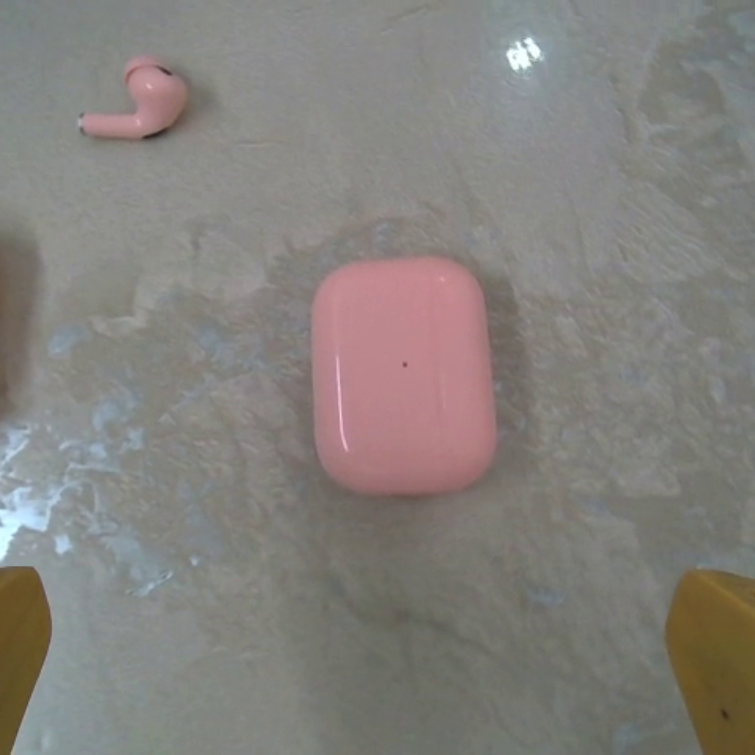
Distance and direction, both horizontal and vertical, from the gripper's aim to the pink charging case at (398, 329), in cm? right by 0.9, then up by 1.7
Left/right offset of the pink earbud with respect to the end effector, in cm? left by 5.8
What forward distance along the gripper's axis separates the fingertips from the pink charging case at (398, 329), in cm? Number only. 7.2
How much up-down offset separates the pink earbud from the TCP's approach line in the tool frame, in cm? up by 6.9
